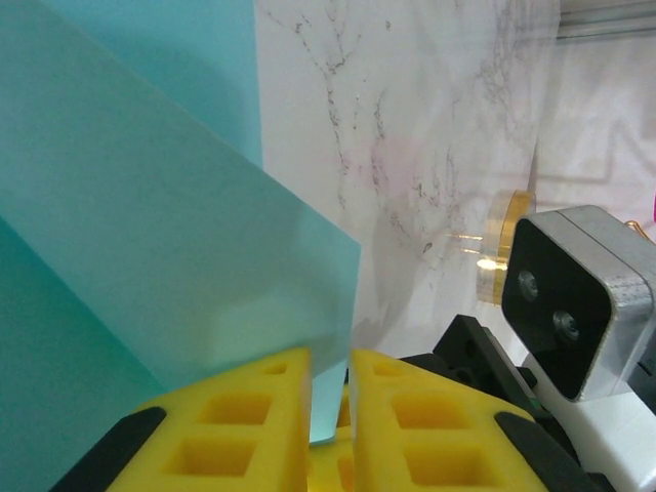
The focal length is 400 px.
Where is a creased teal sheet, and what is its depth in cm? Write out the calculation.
Pixel: (210, 271)
Opposite edges: (94, 313), (226, 144)
Size in pixels = √((226 − 94)² + (313 − 144)²) = 214 px
True size ≈ 4.0 cm
Depth = focal length × true size / size in pixels = 400 × 4.0 / 214 = 7.5 cm
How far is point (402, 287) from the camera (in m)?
0.22
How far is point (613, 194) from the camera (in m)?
0.59
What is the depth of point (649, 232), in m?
0.57
